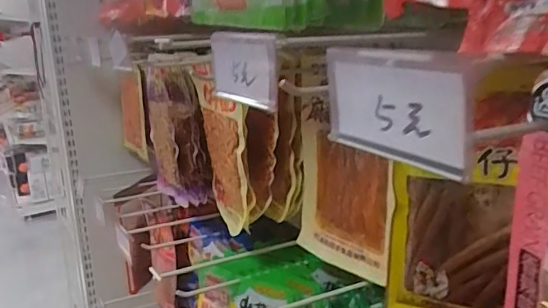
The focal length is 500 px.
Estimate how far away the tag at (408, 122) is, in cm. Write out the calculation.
Opposite edges: (330, 114), (470, 114)
True size ≈ 5.9 cm
Size in pixels = 470 - 330 = 140 px
Depth = focal length × true size / size in pixels = 500 × 5.9 / 140 = 21.1 cm
